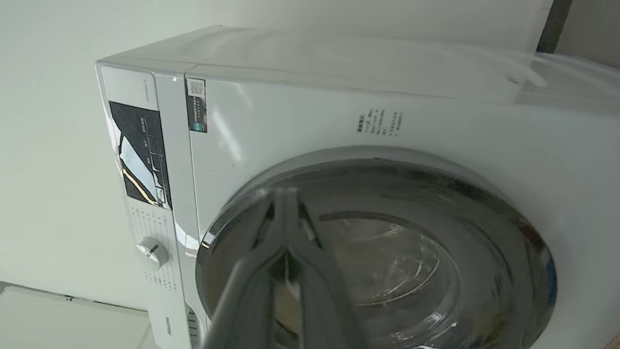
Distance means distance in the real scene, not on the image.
The straight-line distance between the point at (257, 76) and the point at (457, 152) is 24.2 cm.
The estimated depth of the point at (192, 222) from the camera is 47.7 cm.
The photo places the point at (40, 192) at a depth of 122.8 cm.
Measured from the camera, the point at (602, 178) is 39.7 cm away.
